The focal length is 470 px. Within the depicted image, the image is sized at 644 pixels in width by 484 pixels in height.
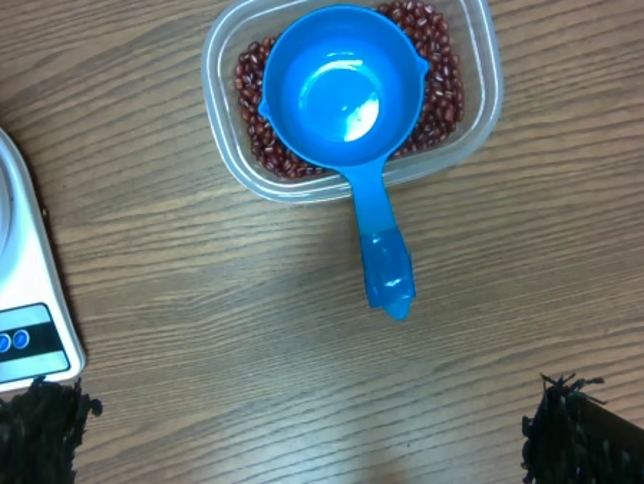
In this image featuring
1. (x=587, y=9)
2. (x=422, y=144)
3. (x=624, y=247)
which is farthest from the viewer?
(x=624, y=247)

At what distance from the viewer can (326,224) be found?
33.6 cm

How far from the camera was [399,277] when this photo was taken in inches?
9.52

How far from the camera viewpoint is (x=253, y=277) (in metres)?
0.342

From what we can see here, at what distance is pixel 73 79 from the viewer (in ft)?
1.060

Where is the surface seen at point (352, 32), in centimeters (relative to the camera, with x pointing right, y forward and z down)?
(1.7, 26.7, -12.1)

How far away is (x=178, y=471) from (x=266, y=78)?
0.304 metres

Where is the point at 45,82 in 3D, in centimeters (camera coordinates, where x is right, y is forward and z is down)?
(-19.7, 32.4, -11.3)

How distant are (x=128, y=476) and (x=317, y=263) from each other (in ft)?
0.750

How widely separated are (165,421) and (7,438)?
314mm

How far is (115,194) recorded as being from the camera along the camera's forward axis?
1.096 ft

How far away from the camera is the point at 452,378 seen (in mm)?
352

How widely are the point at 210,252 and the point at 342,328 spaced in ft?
0.369

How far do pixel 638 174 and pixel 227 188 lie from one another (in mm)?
292

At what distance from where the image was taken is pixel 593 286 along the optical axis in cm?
34.2

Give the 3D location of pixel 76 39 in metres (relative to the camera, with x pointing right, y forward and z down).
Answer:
(-0.172, 0.320, -0.142)

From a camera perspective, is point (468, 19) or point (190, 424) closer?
point (468, 19)

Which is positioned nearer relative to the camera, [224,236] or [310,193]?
[310,193]

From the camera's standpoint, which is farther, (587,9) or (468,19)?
(587,9)

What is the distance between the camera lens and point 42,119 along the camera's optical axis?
1.073ft

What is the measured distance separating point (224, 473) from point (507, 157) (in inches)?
12.60

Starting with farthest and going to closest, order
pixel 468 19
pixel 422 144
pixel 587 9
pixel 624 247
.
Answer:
pixel 624 247
pixel 587 9
pixel 422 144
pixel 468 19

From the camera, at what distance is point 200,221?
0.336 meters
